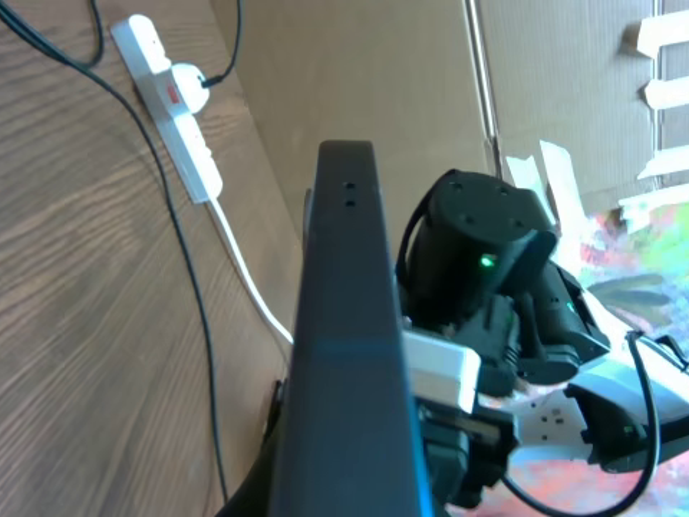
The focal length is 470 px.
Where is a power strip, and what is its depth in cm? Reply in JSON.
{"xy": [170, 84], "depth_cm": 47.8}
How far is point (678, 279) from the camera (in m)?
1.052
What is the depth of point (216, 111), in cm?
71.7
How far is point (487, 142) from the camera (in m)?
0.913
